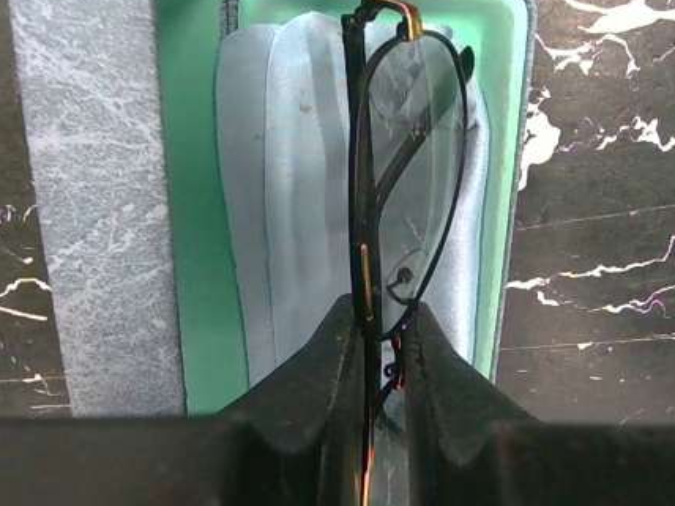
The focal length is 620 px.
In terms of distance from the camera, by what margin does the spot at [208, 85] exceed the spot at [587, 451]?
100 mm
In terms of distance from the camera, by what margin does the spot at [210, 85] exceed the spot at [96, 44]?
59 mm
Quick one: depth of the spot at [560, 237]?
166 mm
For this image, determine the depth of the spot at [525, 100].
149 mm
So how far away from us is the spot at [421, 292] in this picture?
155 mm
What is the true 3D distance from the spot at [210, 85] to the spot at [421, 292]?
70 mm
